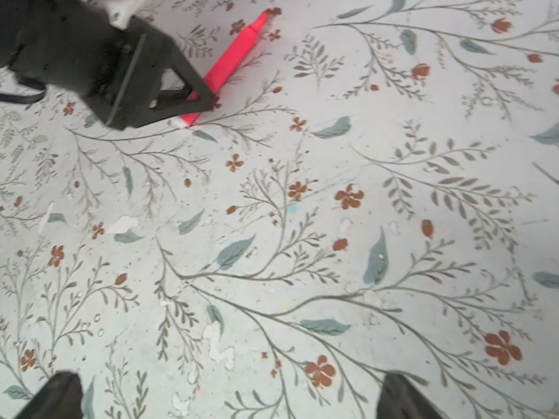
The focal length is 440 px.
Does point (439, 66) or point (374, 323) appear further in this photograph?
point (439, 66)

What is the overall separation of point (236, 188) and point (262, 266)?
0.06 m

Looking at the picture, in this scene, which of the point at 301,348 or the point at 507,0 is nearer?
the point at 301,348

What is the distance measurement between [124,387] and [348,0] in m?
0.31

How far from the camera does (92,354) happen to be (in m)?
0.31

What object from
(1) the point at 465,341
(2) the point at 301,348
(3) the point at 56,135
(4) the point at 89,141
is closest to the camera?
(1) the point at 465,341

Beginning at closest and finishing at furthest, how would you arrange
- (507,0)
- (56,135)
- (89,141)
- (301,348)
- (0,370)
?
(301,348), (507,0), (0,370), (89,141), (56,135)

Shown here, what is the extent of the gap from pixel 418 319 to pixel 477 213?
62mm

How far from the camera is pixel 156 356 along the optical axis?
293mm

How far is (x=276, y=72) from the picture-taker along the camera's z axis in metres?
0.34

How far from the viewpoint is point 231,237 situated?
30.3 centimetres

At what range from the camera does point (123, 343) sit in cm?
30.6

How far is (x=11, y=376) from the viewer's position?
1.098ft

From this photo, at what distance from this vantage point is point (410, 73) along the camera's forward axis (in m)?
0.29

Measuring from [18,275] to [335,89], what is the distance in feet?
1.03

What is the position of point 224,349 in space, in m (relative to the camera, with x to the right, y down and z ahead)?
(-0.035, 0.079, 0.276)

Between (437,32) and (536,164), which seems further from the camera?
(437,32)

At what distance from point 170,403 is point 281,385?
0.07 m

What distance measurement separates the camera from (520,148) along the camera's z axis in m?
0.25

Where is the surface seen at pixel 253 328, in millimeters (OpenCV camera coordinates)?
(-18, 66, 274)

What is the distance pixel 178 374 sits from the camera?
28.2 cm

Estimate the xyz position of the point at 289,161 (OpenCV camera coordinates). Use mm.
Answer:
(6, -33, 306)

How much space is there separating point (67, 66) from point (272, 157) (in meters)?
0.15
